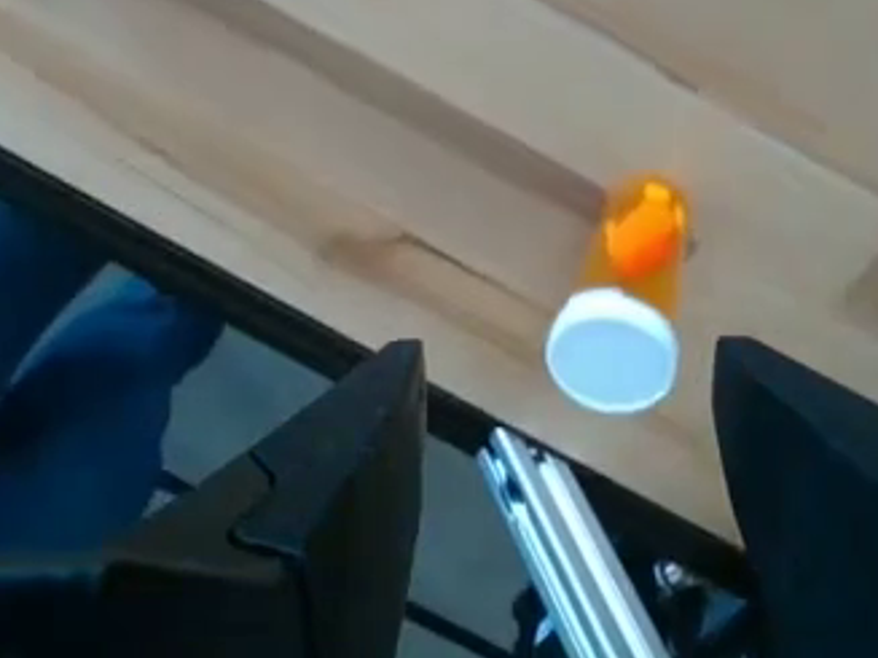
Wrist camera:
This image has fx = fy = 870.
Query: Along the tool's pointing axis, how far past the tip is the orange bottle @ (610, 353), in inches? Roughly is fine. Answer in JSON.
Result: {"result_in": 3}
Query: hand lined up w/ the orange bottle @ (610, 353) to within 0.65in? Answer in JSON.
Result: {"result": false}
